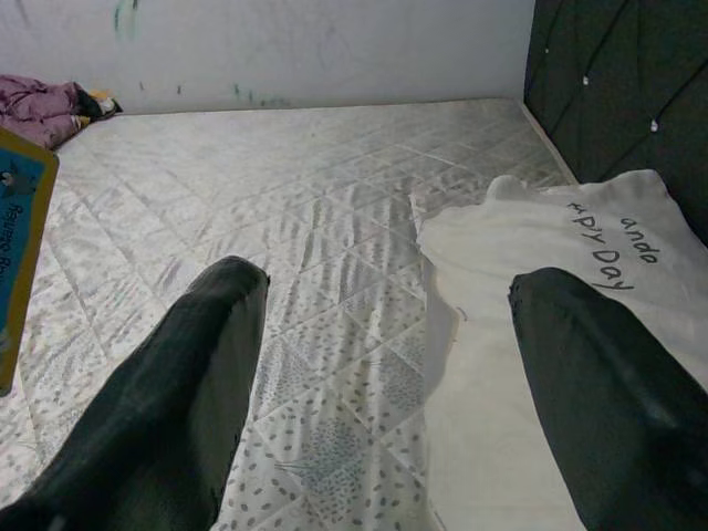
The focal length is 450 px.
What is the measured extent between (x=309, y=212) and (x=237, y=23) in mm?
750

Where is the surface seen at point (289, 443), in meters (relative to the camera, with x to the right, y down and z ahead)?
(-0.067, 0.196, 0.485)

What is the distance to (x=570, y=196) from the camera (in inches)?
21.04

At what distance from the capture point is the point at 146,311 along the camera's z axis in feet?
2.207

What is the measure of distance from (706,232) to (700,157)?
3.50 inches

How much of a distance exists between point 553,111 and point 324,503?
37.06 inches

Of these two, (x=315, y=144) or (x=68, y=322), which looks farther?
(x=315, y=144)

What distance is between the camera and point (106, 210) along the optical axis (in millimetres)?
941

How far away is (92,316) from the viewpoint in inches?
26.52

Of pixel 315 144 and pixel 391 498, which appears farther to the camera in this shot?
pixel 315 144

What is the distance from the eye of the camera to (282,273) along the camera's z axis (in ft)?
2.378

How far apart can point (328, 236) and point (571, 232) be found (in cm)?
43.0

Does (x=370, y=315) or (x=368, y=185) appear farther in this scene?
(x=368, y=185)

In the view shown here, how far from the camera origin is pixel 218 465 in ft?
0.240

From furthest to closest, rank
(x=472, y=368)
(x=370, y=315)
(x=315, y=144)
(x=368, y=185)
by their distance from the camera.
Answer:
(x=315, y=144), (x=368, y=185), (x=370, y=315), (x=472, y=368)

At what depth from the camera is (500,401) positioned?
14.00 inches

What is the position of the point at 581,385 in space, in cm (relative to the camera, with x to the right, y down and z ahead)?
(3.8, 2.1, 7.5)

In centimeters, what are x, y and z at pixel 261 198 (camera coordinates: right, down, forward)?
(-18.5, -12.8, 92.7)

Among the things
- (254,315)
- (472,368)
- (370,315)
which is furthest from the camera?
(370,315)

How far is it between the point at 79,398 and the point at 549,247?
0.572 metres

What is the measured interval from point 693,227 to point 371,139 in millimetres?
740

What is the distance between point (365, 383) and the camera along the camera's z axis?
54.4 centimetres

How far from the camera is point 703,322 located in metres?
0.349
